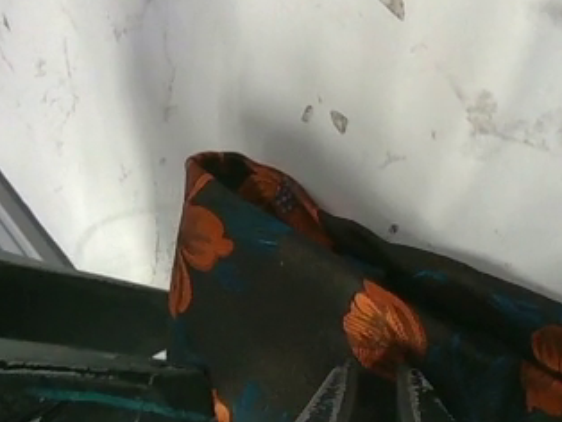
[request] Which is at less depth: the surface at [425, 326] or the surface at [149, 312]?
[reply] surface at [425, 326]
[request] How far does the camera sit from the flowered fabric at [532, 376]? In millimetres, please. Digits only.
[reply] 123
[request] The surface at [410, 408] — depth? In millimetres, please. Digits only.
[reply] 116
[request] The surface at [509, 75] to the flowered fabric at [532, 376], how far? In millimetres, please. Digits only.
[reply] 55
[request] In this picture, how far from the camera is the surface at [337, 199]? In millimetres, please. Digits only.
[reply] 173
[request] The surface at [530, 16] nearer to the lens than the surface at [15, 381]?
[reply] yes
